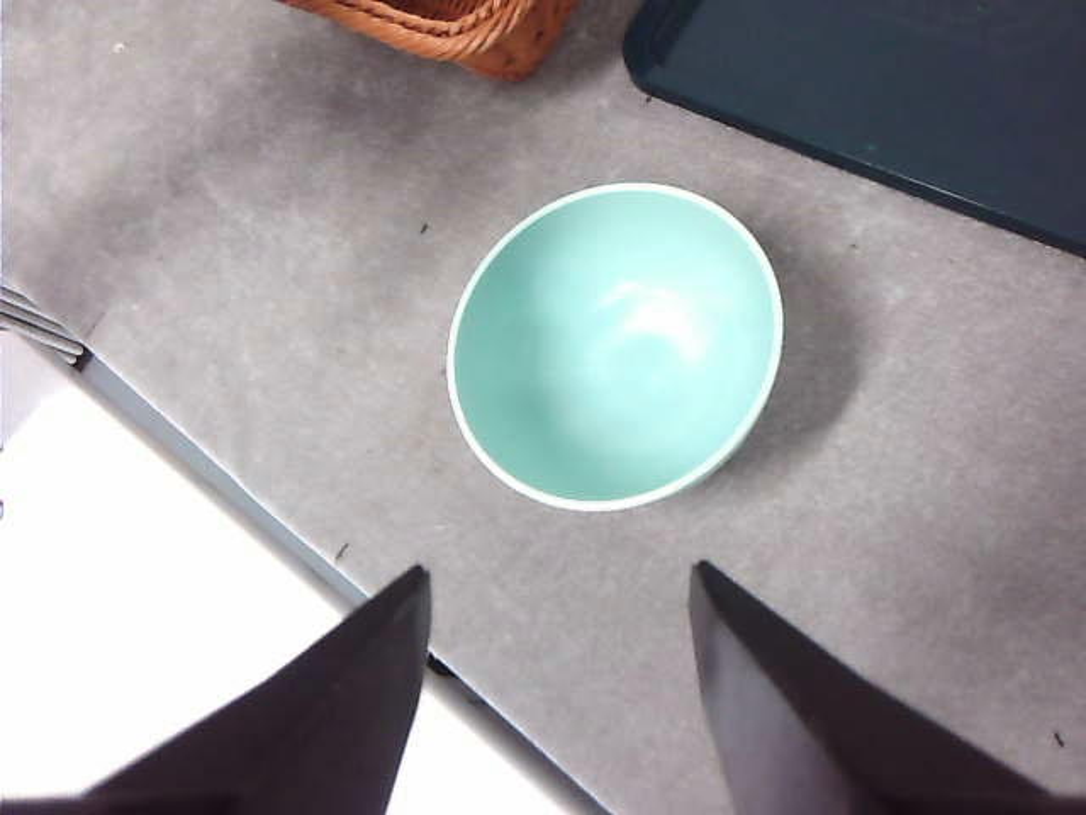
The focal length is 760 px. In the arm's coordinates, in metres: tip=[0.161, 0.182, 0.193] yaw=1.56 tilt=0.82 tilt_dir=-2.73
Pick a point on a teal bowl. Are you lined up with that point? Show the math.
Teal bowl: pixel (616, 335)
Going straight down, the gripper lands at: (749, 648)
Gap right in the picture ≈ -0.042 m
Gap up in the picture ≈ 0.125 m
Picture right, in the arm's axes = (cos(yaw), sin(yaw)) = (cos(1.56), sin(1.56)) = (0.011, 1.000)
Picture up, in the arm's axes = (-sin(yaw), cos(yaw)) = (-1.000, 0.011)
Move = gap right × picture right + gap up × picture up = -0.042 × (0.011, 1.000) + 0.125 × (-1.000, 0.011) = (-0.125, -0.041) m
Target = tip + move = (0.161, 0.182) + (-0.125, -0.041) = (0.036, 0.141) m
Length of the move = √((-0.125)² + (-0.041)²) = 0.132 m
Lined up (within 0.02 m)? 0.132 ≥ 0.02, so no
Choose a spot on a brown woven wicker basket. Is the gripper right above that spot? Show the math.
Brown woven wicker basket: pixel (499, 38)
Going straight down, the gripper lands at: (749, 648)
Gap right in the picture ≈ -0.073 m
Gap up in the picture ≈ 0.240 m
Picture right, in the arm's axes = (cos(yaw), sin(yaw)) = (cos(1.56), sin(1.56)) = (0.011, 1.000)
Picture up, in the arm's axes = (-sin(yaw), cos(yaw)) = (-1.000, 0.011)
Move = gap right × picture right + gap up × picture up = -0.073 × (0.011, 1.000) + 0.240 × (-1.000, 0.011) = (-0.241, -0.070) m
Target = tip + move = (0.161, 0.182) + (-0.241, -0.070) = (-0.080, 0.112) m
Length of the move = √((-0.241)² + (-0.070)²) = 0.251 m
Lined up (within 0.02 m)? 0.251 ≥ 0.02, so no
